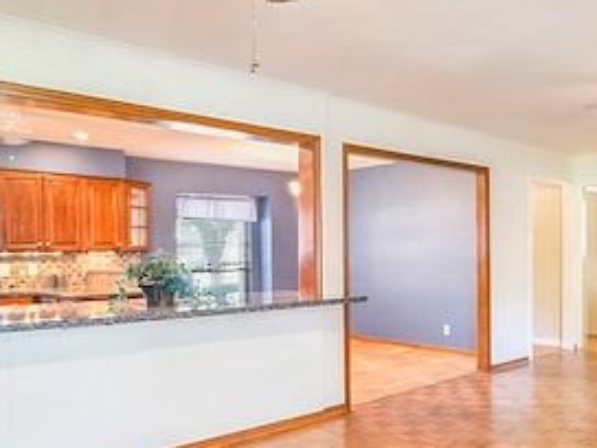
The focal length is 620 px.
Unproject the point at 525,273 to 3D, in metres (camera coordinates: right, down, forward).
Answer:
(2.50, 0.54, 6.44)

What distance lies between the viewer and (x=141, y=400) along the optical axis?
12.3 ft

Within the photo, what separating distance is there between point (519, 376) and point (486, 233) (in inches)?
57.4

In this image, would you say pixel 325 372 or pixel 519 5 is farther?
pixel 325 372

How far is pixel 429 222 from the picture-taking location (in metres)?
7.31

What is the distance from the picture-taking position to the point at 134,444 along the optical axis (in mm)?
3708

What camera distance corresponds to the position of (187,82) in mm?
4047

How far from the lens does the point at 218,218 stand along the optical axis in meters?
8.93

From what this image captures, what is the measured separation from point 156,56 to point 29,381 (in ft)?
6.41

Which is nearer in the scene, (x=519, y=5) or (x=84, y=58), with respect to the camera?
(x=519, y=5)

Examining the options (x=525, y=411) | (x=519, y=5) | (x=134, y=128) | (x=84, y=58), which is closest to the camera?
(x=519, y=5)

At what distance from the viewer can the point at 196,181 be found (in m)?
8.60

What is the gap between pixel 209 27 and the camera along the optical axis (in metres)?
3.46

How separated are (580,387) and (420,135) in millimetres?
2688

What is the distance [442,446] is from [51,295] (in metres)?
5.14

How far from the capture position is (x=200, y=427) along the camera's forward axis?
13.0ft

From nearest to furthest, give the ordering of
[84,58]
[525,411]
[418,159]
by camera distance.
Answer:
[84,58]
[525,411]
[418,159]

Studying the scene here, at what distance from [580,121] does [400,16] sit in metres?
3.00

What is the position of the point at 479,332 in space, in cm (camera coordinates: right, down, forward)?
(188, 112, 608)

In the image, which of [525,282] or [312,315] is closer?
[312,315]

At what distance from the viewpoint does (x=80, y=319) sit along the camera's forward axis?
3466 mm

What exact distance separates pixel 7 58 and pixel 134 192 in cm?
461

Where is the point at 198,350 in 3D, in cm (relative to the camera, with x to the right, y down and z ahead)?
(-60, 80, 399)
